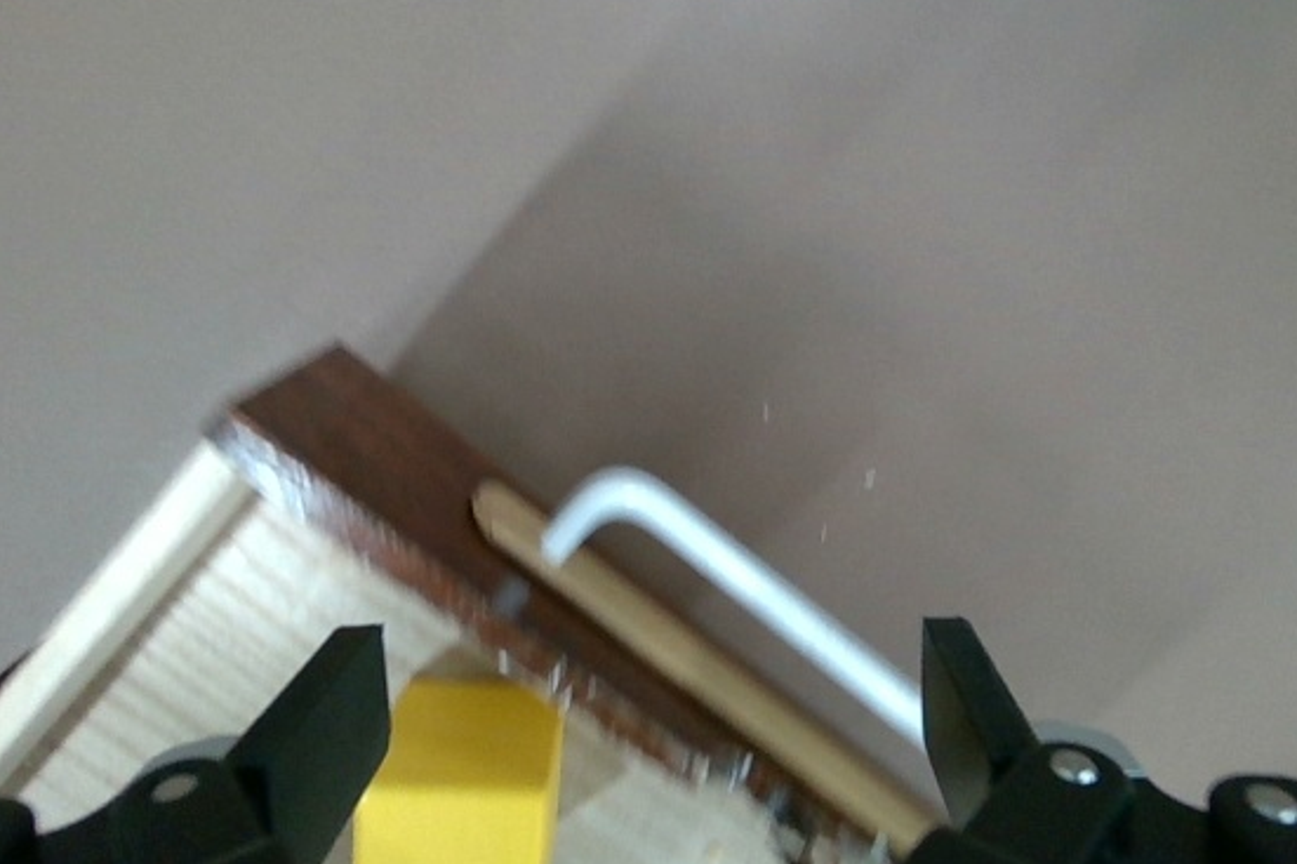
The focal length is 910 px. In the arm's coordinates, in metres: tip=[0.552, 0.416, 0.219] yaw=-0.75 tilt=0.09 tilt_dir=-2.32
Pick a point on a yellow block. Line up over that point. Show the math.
Yellow block: at (460, 792)
Spot straight below the gripper: (682, 344)
Offset right in the image ≈ -0.055 m
Offset up in the image ≈ -0.074 m
Image right, in the arm's axes = (cos(yaw), sin(yaw)) = (cos(-0.75), sin(-0.75)) = (0.732, -0.682)
Image up, in the arm's axes = (-sin(yaw), cos(yaw)) = (0.682, 0.732)
Move = offset right × image right + offset up × image up = -0.055 × (0.732, -0.682) + (-0.074) × (0.682, 0.732) = (-0.091, -0.017) m
Goal = tip + move = (0.552, 0.416) + (-0.091, -0.017) = (0.461, 0.399) m
Distance to move = √((-0.091)² + (-0.017)²) = 0.093 m
Lined up before the move (within 0.02 m)? 0.093 ≥ 0.02, so no
